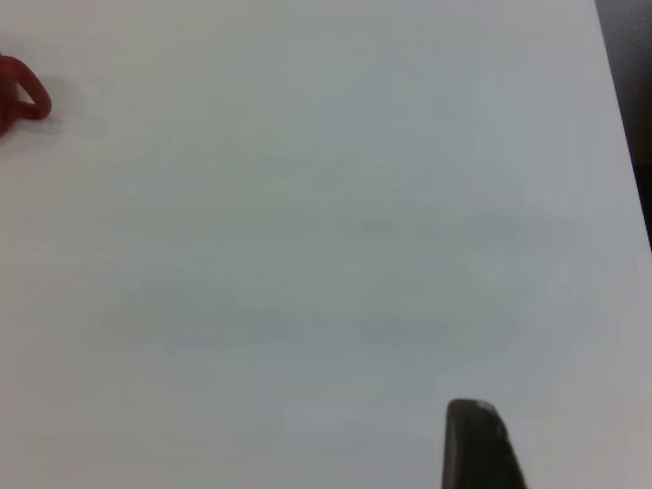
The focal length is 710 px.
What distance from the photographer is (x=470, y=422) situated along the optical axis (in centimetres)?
11.7

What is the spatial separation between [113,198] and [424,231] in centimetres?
25.0

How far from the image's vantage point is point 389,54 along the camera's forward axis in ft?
2.122

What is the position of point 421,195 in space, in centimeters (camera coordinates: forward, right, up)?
(57.1, 7.7, 3.9)

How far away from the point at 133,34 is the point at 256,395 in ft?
1.207

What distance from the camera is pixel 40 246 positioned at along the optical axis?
546 millimetres

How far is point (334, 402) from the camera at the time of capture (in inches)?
19.10

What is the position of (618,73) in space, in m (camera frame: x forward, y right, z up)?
(1.069, 0.434, 0.254)

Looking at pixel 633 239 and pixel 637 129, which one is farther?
pixel 637 129

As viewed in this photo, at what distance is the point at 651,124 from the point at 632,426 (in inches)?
31.14

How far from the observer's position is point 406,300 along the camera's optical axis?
1.721 feet

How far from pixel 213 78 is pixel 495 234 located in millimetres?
282

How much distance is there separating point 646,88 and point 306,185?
74.7 centimetres

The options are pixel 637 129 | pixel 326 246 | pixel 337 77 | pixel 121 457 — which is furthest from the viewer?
pixel 637 129

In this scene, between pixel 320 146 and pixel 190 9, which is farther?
pixel 190 9

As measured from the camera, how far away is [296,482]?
459 millimetres

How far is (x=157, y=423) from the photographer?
477 millimetres

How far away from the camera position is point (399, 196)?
1.871ft

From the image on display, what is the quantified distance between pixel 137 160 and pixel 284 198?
12.7 centimetres

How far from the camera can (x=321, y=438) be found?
473 mm

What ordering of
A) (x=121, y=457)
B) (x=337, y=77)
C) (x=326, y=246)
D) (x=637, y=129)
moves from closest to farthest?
(x=121, y=457) → (x=326, y=246) → (x=337, y=77) → (x=637, y=129)

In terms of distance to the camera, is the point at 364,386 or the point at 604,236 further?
the point at 604,236

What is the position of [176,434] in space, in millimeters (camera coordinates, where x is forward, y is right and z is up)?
(474, -101, -128)
